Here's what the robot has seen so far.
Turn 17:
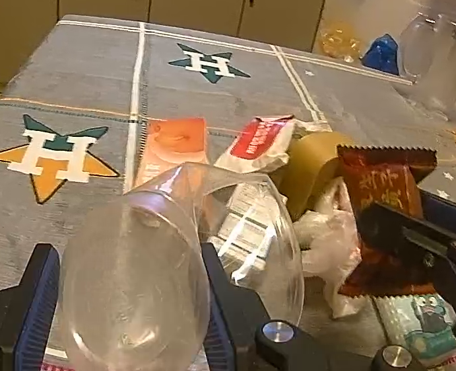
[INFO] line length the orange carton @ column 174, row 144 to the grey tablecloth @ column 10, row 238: 5 in
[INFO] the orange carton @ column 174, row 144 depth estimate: 12 in
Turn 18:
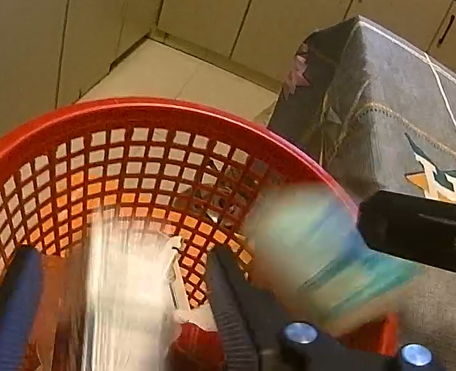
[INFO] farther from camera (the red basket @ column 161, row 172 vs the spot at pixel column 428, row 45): The spot at pixel column 428, row 45
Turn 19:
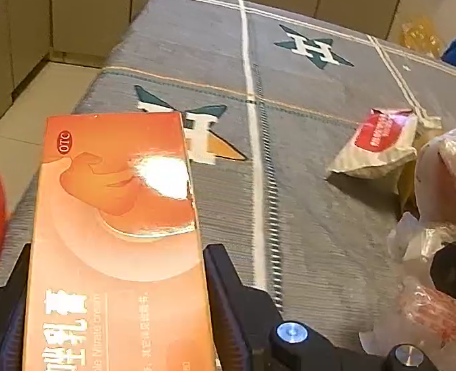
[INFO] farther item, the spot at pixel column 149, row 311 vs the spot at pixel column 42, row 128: The spot at pixel column 42, row 128
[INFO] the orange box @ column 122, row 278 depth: 4 in
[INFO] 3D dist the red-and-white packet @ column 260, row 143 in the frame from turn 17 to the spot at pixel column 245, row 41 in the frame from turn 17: 14 in
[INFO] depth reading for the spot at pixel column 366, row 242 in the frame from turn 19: 10 in
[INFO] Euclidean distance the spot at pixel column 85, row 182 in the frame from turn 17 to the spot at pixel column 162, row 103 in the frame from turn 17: 6 in
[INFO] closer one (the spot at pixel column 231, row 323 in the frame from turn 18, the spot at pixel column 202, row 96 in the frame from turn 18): The spot at pixel column 231, row 323 in the frame from turn 18
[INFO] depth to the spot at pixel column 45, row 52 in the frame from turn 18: 35 in
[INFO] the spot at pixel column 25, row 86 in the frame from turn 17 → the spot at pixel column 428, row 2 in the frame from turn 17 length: 39 in
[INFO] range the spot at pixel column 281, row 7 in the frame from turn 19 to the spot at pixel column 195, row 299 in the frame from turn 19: 61 in
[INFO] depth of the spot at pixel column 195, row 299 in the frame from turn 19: 4 in
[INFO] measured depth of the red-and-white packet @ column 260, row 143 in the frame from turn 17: 13 in
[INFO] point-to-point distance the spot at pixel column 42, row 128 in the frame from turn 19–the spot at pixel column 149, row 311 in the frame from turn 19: 55 in
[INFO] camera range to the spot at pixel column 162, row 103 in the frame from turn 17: 16 in
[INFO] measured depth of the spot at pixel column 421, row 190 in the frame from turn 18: 11 in
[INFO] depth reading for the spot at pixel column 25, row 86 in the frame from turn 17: 14 in
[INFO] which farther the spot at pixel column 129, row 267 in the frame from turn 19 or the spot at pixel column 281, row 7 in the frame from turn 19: The spot at pixel column 281, row 7 in the frame from turn 19
